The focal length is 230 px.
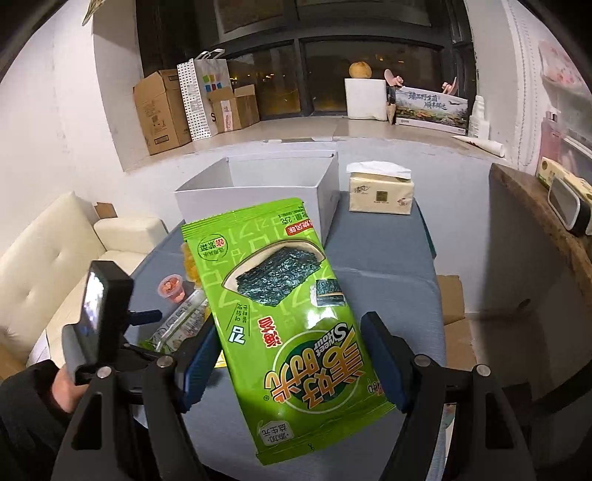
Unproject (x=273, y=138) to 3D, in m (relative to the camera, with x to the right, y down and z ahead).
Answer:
(-0.051, -0.329, 0.576)

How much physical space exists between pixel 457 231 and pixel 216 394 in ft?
2.395

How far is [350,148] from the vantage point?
20.37 inches

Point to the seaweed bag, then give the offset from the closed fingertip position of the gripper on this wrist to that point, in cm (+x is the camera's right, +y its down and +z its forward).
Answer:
(285, 315), offset (-0.4, -0.9, -2.5)

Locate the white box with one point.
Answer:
[255, 200]

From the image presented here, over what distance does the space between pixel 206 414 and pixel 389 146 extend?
0.632 meters

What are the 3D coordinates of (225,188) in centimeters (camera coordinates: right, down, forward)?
(-10.4, -10.7, 33.9)

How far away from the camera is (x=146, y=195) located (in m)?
0.809

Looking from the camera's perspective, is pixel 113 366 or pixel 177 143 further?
pixel 177 143

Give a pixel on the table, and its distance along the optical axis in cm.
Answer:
[389,274], 31.5 cm

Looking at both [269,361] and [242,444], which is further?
[242,444]

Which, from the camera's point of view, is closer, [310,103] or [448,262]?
[448,262]

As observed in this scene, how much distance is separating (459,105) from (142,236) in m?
1.386

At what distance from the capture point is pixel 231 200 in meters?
0.352

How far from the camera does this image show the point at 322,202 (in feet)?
1.103

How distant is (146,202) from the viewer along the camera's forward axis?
0.836 meters

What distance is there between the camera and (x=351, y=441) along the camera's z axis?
15.8 cm

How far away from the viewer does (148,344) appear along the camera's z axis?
0.832 feet

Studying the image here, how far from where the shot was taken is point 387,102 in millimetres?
663

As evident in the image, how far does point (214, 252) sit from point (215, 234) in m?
0.011
